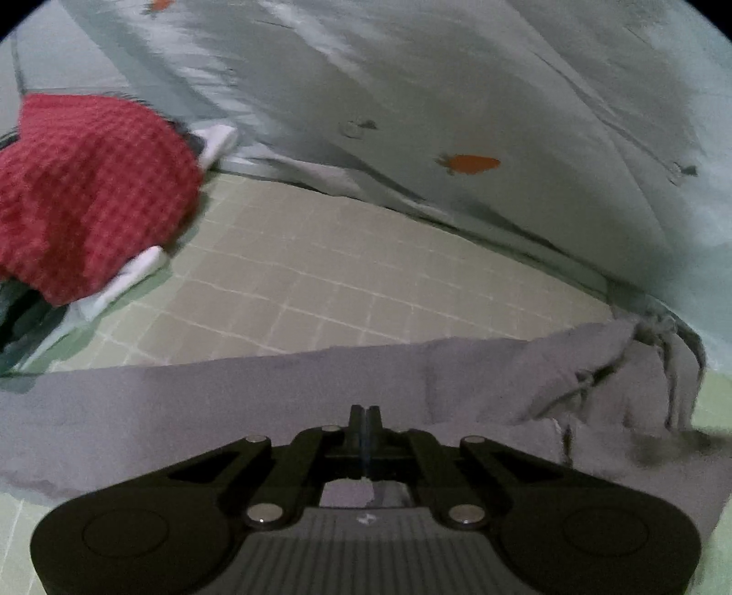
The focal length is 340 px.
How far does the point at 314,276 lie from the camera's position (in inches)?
13.18

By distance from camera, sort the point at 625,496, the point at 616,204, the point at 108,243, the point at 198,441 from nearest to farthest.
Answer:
1. the point at 625,496
2. the point at 198,441
3. the point at 108,243
4. the point at 616,204

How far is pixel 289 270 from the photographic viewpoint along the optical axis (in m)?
0.335

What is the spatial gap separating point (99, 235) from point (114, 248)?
2.2 cm

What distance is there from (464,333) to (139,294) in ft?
1.078

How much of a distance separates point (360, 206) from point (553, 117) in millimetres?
264

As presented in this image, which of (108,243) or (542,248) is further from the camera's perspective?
(542,248)

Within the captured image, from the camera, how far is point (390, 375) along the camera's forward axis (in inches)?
11.00

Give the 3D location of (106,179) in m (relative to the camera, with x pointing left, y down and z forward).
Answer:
(0.254, -0.145, 0.237)

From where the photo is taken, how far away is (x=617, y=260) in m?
0.355

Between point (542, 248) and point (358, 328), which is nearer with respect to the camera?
point (358, 328)

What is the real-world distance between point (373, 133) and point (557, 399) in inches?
13.00

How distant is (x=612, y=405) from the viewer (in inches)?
10.08

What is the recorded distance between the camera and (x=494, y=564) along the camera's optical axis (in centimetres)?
4.2

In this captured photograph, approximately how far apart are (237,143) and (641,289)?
638mm

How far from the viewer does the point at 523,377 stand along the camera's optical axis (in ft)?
0.887

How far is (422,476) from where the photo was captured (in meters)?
0.072

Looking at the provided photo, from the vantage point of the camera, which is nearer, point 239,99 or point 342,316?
point 342,316

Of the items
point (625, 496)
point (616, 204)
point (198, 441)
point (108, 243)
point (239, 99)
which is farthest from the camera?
point (239, 99)

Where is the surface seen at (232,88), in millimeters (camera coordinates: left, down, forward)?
(180, -323, 348)

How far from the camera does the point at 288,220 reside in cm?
38.4

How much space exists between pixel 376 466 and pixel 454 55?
0.341 metres

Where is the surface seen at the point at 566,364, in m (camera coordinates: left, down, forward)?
(-0.182, 0.034, 0.266)
